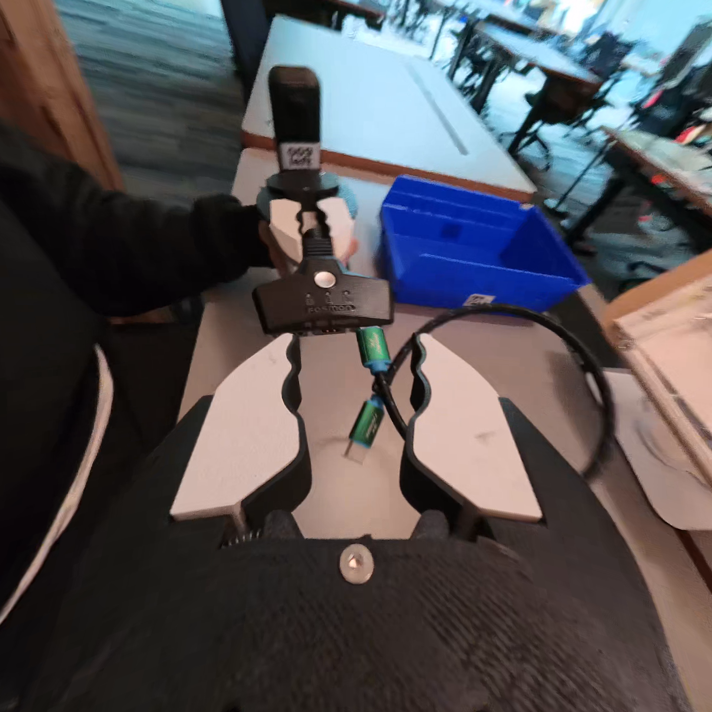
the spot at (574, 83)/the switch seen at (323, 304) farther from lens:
The spot at (574, 83)
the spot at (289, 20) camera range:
50.6in
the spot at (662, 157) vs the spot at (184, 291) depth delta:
46.7in
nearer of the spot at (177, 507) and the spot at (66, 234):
The spot at (177, 507)
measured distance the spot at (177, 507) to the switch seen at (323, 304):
6.1in
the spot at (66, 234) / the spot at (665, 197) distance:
89.9in
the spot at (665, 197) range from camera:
58.6in
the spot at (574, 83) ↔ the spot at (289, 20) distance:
108.7in
